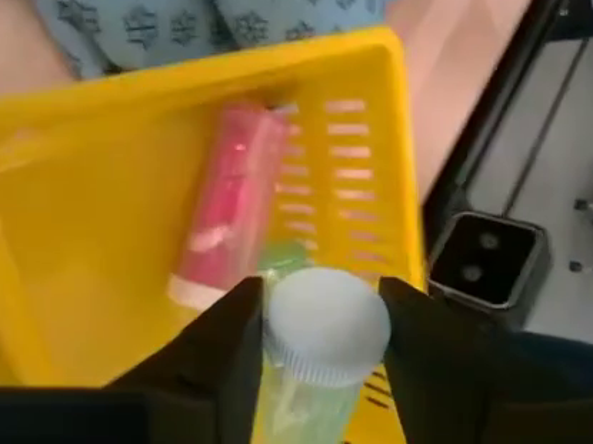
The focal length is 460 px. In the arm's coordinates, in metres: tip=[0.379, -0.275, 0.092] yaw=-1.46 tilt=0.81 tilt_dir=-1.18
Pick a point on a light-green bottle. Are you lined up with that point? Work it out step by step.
Light-green bottle: pixel (309, 349)
Going straight down, the gripper lands at: (142, 249)
Gap right in the image ≈ -0.015 m (as if seen from straight overhead; perspective puts the point's pixel right of the landing spot)
Gap up in the image ≈ -0.003 m
Image right, in the arm's axes = (cos(yaw), sin(yaw)) = (cos(-1.46), sin(-1.46)) = (0.111, -0.994)
Image up, in the arm's axes = (-sin(yaw), cos(yaw)) = (0.994, 0.111)
Move = gap right × image right + gap up × image up = -0.015 × (0.111, -0.994) + (-0.003) × (0.994, 0.111) = (-0.005, 0.015) m
New position = tip + move = (0.379, -0.275) + (-0.005, 0.015) = (0.374, -0.260) m
Distance to move = √((-0.005)² + 0.015²) = 0.016 m
Lined up (within 0.02 m)? 0.016 < 0.02, so yes
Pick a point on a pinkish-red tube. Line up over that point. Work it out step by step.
Pinkish-red tube: pixel (226, 213)
Going straight down, the gripper lands at: (142, 249)
Gap right in the image ≈ 0.022 m
Gap up in the image ≈ 0.013 m
Image right, in the arm's axes = (cos(yaw), sin(yaw)) = (cos(-1.46), sin(-1.46)) = (0.111, -0.994)
Image up, in the arm's axes = (-sin(yaw), cos(yaw)) = (0.994, 0.111)
Move = gap right × image right + gap up × image up = 0.022 × (0.111, -0.994) + 0.013 × (0.994, 0.111) = (0.015, -0.020) m
New position = tip + move = (0.379, -0.275) + (0.015, -0.020) = (0.394, -0.295) m
Distance to move = √(0.015² + (-0.020)²) = 0.025 m
Already lined up (within 0.02 m)? 0.025 ≥ 0.02, so no
